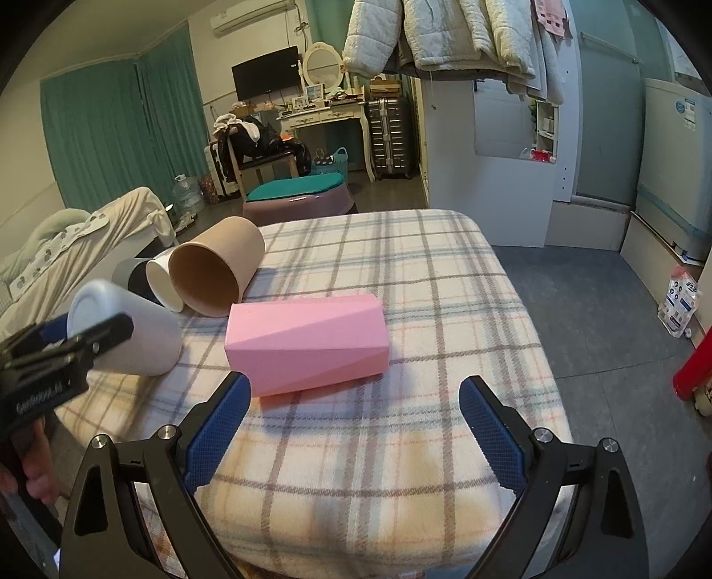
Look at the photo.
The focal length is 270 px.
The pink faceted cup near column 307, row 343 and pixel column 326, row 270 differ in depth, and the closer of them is the pink faceted cup near column 307, row 343.
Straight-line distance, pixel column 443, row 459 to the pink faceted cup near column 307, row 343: 10.4 centimeters.
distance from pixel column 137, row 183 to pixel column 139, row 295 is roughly 351.0 centimeters
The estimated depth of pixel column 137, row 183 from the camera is 236.3 centimeters.
